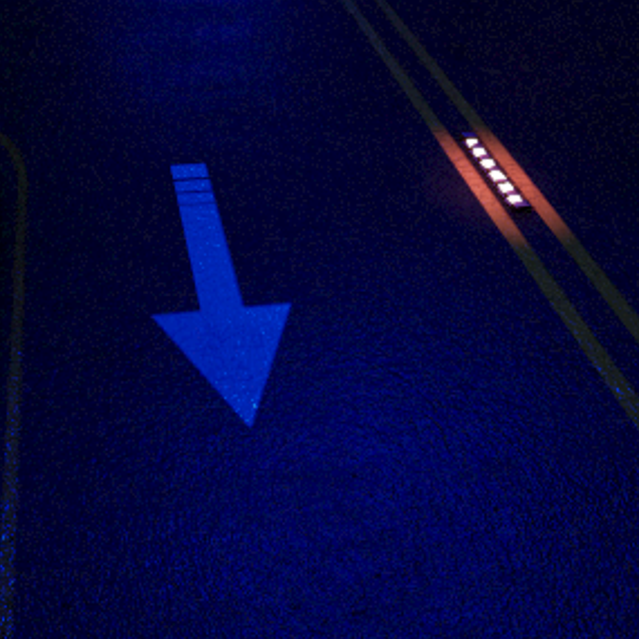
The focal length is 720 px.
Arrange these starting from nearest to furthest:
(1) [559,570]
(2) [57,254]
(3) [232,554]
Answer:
(3) [232,554], (1) [559,570], (2) [57,254]

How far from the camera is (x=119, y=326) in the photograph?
5.58m

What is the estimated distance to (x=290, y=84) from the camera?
8.19 metres

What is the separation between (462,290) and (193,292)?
7.45 ft

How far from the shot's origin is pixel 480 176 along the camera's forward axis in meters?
7.56

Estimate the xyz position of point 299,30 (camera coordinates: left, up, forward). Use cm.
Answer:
(25, 381, 907)

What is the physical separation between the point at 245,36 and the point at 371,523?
6260 mm

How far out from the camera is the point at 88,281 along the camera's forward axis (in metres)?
5.80

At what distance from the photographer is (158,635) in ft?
14.2

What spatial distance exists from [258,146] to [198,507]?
3.88 meters

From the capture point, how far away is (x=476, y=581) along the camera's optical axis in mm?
4929

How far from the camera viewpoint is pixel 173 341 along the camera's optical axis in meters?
5.58

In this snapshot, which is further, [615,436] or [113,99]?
[113,99]

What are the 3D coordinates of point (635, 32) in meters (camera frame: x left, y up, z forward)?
(-4.19, 3.94, 10.17)

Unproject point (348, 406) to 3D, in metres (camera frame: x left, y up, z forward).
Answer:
(-0.16, -0.58, 5.52)

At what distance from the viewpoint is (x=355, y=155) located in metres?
7.47

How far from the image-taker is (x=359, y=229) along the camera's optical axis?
6.75 m

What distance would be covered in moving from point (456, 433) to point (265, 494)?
1.45 meters

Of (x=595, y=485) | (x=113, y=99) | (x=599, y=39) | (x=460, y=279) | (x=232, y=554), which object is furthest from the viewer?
(x=599, y=39)

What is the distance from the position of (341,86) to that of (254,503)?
5.20 meters

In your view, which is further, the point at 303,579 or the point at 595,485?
the point at 595,485

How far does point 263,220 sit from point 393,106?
101 inches
